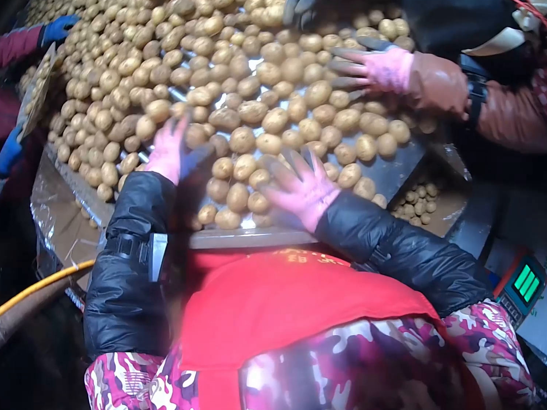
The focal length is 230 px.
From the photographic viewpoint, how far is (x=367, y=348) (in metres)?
0.115

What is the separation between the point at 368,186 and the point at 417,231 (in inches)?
6.51

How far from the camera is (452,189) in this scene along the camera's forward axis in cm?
66.0

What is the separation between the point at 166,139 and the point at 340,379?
0.423 metres

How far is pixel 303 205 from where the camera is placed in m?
0.365

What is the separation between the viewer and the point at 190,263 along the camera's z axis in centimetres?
47.4

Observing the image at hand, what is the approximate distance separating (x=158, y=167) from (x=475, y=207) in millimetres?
1168

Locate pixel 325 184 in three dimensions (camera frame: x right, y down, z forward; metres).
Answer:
(0.085, -0.034, 0.365)

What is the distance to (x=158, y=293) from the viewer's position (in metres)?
0.267

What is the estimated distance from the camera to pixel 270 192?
0.397 m

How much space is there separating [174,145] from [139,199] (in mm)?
124

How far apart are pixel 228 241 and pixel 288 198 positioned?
0.148m

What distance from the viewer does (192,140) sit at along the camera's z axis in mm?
369

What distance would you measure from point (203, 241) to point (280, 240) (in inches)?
5.99

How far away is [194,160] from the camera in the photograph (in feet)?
1.198

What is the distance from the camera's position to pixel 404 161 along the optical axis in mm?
442

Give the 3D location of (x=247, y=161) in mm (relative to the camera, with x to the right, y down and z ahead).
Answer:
(-49, -81, 414)

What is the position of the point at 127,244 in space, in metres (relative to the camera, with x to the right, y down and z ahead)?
(-0.201, 0.052, 0.260)
